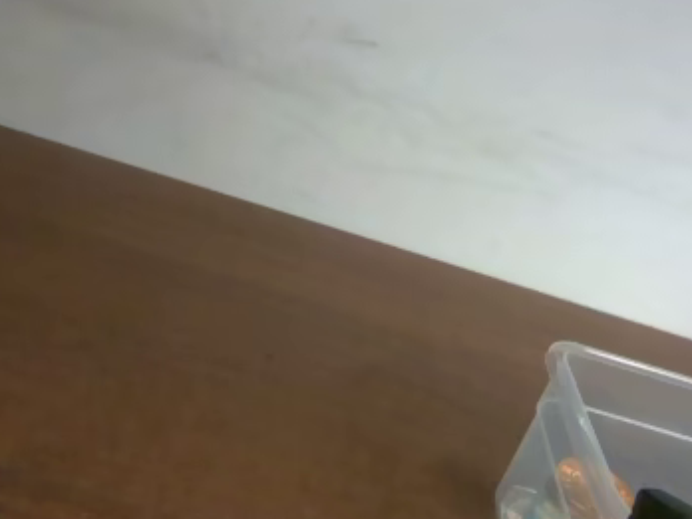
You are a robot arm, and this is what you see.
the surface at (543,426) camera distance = 319mm.
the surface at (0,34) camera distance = 567mm.
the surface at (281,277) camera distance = 510mm.
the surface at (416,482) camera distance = 354mm.
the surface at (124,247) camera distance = 478mm.
